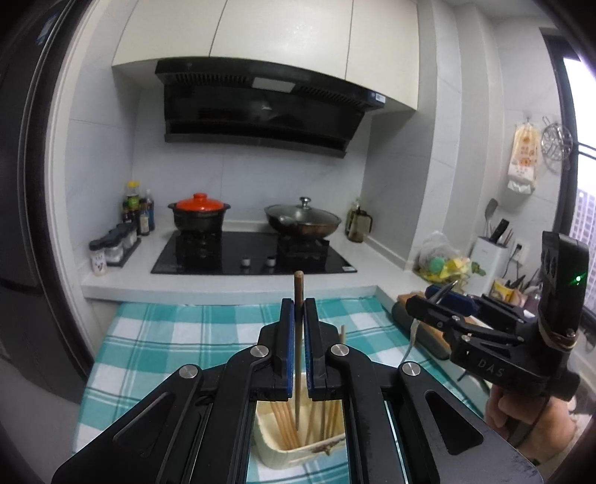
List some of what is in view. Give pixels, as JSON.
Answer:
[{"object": "single wooden chopstick", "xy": [298, 350]}, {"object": "cream utensil holder", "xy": [298, 452]}]

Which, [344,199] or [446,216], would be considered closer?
[446,216]

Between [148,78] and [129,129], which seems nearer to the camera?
[148,78]

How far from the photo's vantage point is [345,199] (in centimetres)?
126.7

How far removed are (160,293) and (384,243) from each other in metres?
0.978

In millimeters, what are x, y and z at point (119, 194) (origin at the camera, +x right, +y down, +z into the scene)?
(-761, -224, 756)

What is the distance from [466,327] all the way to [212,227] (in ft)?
2.711

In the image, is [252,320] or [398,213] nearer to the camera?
[252,320]

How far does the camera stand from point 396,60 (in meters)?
0.673

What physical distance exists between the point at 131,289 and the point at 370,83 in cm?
109.1

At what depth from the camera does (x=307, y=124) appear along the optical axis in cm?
91.2

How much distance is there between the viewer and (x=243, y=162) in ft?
3.407

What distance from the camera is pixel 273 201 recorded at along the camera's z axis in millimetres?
1162

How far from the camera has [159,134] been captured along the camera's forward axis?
33.82 inches

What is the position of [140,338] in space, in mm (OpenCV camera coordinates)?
(-389, 231, 445)

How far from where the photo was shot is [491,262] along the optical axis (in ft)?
2.195

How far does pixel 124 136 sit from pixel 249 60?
622 mm

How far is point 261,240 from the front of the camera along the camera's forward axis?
40.55 inches
